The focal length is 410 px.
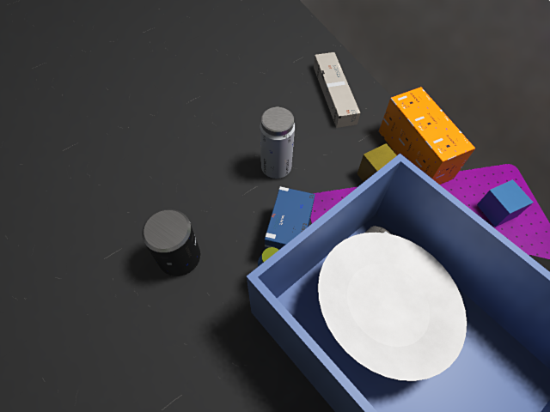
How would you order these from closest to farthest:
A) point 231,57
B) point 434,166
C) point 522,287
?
point 522,287 → point 434,166 → point 231,57

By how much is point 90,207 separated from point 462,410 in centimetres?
70.6

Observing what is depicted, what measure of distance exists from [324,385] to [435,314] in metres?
0.20

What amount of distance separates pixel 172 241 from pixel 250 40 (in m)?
0.61

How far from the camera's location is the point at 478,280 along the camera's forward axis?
0.63 meters

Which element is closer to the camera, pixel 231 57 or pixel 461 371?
pixel 461 371

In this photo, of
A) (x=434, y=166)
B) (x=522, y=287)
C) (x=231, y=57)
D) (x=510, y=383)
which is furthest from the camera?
(x=231, y=57)

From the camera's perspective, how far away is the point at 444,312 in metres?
0.61

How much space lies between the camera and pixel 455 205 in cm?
57.5

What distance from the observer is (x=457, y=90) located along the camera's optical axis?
1.16 m

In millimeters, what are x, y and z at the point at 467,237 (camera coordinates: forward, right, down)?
(595, 281, 46)

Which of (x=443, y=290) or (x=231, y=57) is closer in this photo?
(x=443, y=290)

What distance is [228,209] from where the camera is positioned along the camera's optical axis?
76.3cm

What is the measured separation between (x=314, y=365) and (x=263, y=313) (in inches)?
4.19

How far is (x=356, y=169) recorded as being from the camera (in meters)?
0.81

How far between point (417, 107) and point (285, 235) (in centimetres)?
35.7

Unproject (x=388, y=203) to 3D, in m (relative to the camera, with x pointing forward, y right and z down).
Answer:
(0.703, 0.195, -0.004)

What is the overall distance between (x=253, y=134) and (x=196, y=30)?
0.36 meters

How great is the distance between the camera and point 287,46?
991 millimetres

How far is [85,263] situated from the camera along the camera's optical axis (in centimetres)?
70.4

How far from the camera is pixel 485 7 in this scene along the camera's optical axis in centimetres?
97.0

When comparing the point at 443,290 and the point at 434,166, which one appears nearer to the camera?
the point at 443,290

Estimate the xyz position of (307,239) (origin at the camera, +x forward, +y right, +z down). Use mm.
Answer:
(553, 44, 45)
